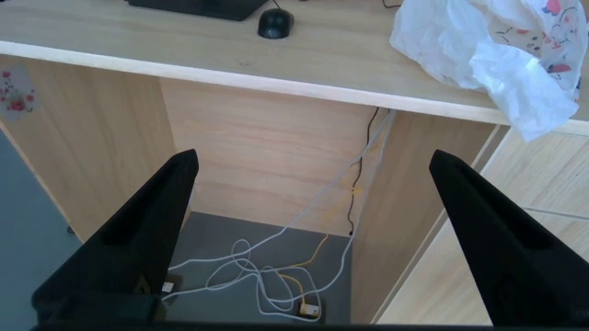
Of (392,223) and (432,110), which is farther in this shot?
(392,223)

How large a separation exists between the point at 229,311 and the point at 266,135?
0.62m

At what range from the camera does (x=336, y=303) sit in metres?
1.08

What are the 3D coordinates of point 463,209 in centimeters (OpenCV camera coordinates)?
(6.1, 1.4, 11.1)

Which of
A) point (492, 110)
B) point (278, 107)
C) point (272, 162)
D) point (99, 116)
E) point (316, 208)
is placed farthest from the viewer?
point (316, 208)

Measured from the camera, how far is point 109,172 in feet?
2.52

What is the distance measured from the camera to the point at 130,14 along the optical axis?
1.642 ft

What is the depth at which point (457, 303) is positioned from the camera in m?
0.65

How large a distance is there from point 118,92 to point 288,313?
858mm

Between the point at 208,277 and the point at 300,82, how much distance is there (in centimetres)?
96.5

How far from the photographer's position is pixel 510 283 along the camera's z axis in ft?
0.28

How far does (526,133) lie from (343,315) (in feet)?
3.06

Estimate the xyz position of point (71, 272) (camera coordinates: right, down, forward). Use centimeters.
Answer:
(-5.2, 2.3, 7.0)

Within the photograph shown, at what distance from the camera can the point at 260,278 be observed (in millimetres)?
1125

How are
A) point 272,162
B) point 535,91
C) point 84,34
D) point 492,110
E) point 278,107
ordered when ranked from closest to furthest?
point 535,91
point 492,110
point 84,34
point 278,107
point 272,162

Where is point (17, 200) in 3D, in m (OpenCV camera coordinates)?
(-1.189, 0.123, 1.296)

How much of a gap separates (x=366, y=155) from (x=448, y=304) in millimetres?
457

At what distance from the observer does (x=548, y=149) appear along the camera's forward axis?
36.8cm

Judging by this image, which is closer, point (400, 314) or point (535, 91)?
point (535, 91)

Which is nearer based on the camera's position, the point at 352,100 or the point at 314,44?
the point at 352,100

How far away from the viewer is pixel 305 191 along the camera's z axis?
44.34 inches

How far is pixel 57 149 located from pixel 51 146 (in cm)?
1.5

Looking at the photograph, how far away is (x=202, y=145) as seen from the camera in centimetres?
104.1
